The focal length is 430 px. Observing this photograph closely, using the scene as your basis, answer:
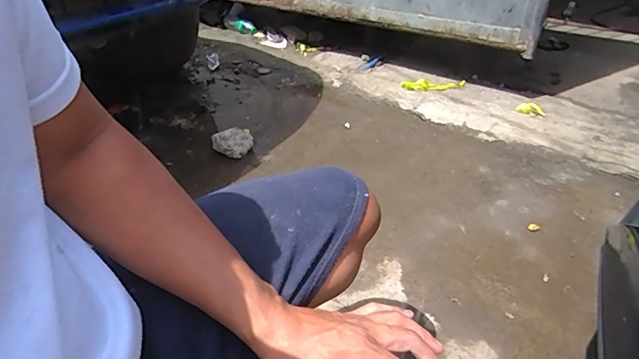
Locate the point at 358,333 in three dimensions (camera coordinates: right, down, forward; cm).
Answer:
(3.5, 13.9, 38.8)

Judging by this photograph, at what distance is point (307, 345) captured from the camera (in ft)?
1.244

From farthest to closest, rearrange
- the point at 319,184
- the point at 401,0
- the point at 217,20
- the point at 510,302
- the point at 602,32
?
the point at 217,20
the point at 401,0
the point at 602,32
the point at 510,302
the point at 319,184

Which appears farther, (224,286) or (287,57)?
(287,57)

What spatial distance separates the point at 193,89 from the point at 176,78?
0.114 meters

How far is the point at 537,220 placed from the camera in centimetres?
105.2

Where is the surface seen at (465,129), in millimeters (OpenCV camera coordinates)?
(488, -167, 1437)

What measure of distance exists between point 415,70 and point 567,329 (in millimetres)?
1299

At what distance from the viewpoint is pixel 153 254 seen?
374 millimetres

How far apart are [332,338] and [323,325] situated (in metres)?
0.016

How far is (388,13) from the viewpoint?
173.0 centimetres

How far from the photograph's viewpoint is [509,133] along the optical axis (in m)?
1.374

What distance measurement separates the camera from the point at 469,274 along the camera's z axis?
912mm

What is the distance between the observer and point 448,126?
144.0 centimetres

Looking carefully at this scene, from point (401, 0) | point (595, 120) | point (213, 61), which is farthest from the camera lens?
point (213, 61)

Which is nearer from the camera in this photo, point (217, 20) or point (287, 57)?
point (287, 57)

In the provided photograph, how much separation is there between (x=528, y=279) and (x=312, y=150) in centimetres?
71.5

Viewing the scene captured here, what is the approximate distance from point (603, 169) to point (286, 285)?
1164mm

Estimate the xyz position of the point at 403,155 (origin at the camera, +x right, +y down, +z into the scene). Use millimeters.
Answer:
(263, -76, 1339)

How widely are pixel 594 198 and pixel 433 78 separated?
0.857 meters

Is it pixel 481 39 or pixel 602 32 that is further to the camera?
pixel 481 39

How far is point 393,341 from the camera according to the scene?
0.396 metres

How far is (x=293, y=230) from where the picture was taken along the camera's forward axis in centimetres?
46.6
